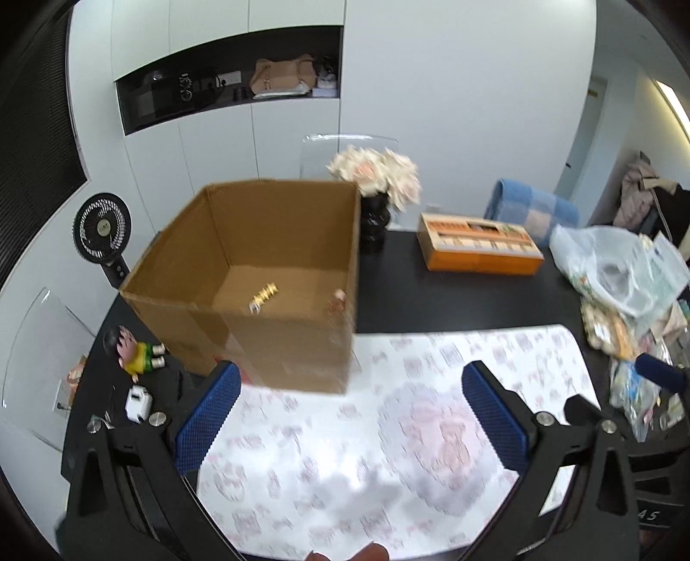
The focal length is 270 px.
(1) What depth would a depth sensor at the camera report for the point at <276, 475>?
Solution: roughly 29.1 cm
(2) What depth would a depth sensor at the camera report for the point at <300, 481>?
Solution: roughly 28.9 cm
(3) What depth would a depth sensor at the camera report for the point at <271, 345>?
Solution: roughly 27.1 cm
